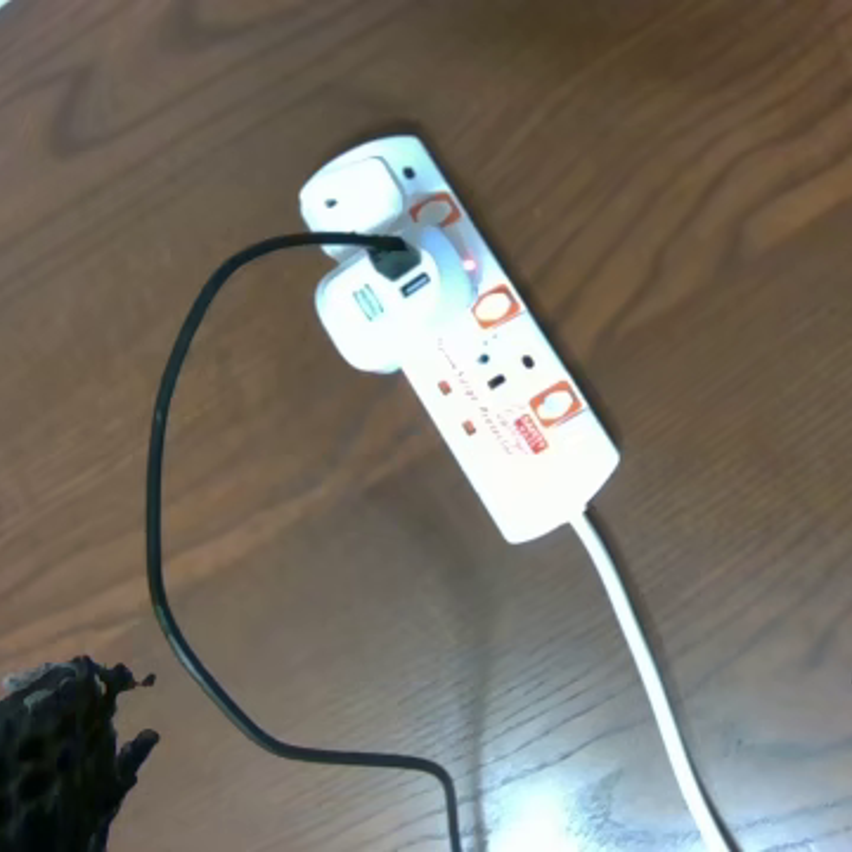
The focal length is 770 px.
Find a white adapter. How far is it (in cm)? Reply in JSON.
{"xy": [422, 311], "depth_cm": 33.5}
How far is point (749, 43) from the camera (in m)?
0.363
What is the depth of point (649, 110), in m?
0.371
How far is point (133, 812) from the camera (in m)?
0.414
